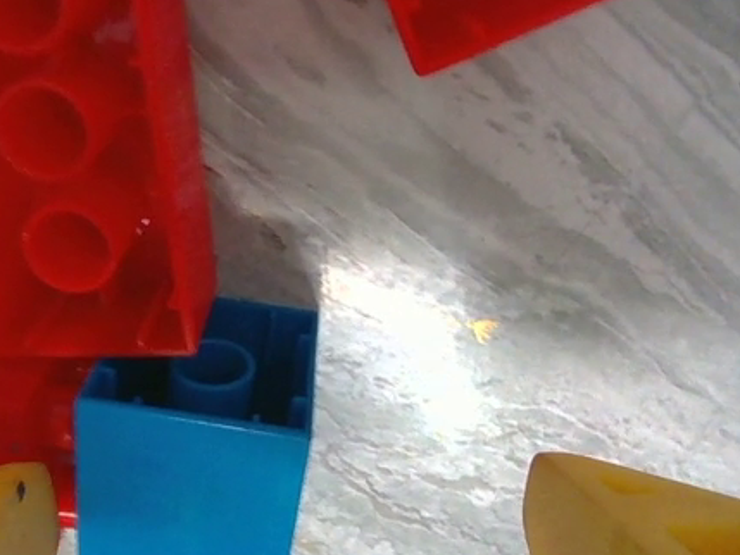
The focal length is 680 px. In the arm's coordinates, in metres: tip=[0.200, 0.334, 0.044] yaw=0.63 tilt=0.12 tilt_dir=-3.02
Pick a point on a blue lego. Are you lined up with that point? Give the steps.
Blue lego: at (190, 492)
Where the gripper would land: (291, 491)
Error right in the picture ≈ -0.014 m
Error up in the picture ≈ 0.001 m
Picture right, in the arm's axes = (cos(yaw), sin(yaw)) = (cos(0.63), sin(0.63)) = (0.808, 0.589)
Picture up, in the arm's axes = (-sin(yaw), cos(yaw)) = (-0.589, 0.808)
Move = error right × picture right + error up × picture up = -0.014 × (0.808, 0.589) + 0.001 × (-0.589, 0.808) = (-0.012, -0.007) m
New position = tip + move = (0.200, 0.334) + (-0.012, -0.007) = (0.188, 0.327) m
Distance to move = √((-0.012)² + (-0.007)²) = 0.014 m
Lined up (within 0.02 m)? 0.014 < 0.02, so yes
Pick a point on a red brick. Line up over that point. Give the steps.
Red brick: at (64, 80)
Where the gripper would land: (291, 491)
Error right in the picture ≈ -0.027 m
Error up in the picture ≈ 0.057 m
Picture right, in the arm's axes = (cos(yaw), sin(yaw)) = (cos(0.63), sin(0.63)) = (0.808, 0.589)
Picture up, in the arm's axes = (-sin(yaw), cos(yaw)) = (-0.589, 0.808)
Move = error right × picture right + error up × picture up = -0.027 × (0.808, 0.589) + 0.057 × (-0.589, 0.808) = (-0.055, 0.030) m
New position = tip + move = (0.200, 0.334) + (-0.055, 0.030) = (0.145, 0.364) m
Distance to move = √((-0.055)² + 0.030²) = 0.063 m
Already lined up (within 0.02 m)? 0.063 ≥ 0.02, so no
